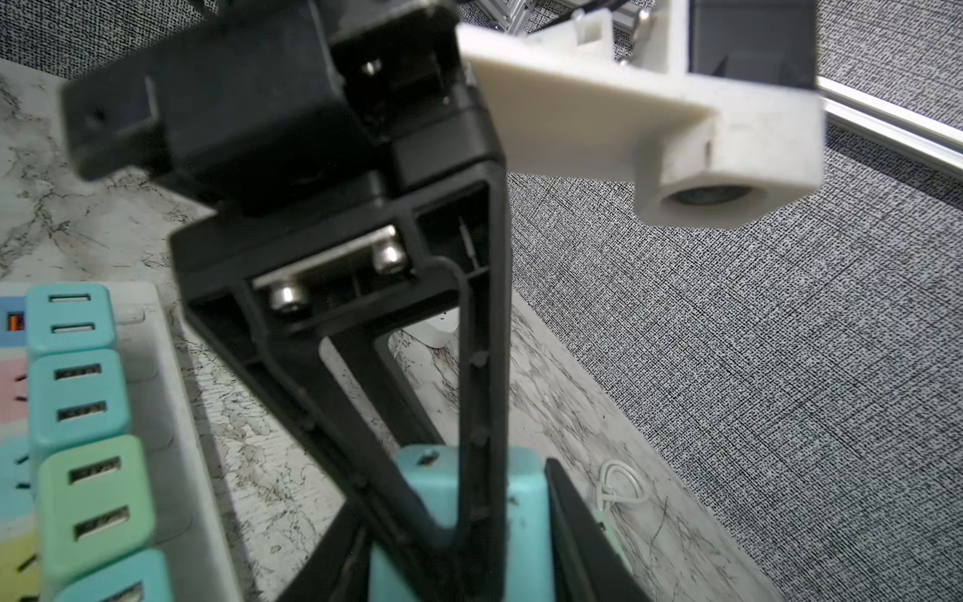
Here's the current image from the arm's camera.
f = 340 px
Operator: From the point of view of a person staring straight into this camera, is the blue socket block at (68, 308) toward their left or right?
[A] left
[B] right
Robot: B
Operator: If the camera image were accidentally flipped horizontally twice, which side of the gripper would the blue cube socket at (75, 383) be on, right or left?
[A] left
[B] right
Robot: A
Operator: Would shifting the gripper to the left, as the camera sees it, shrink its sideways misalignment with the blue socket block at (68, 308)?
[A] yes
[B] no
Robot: A
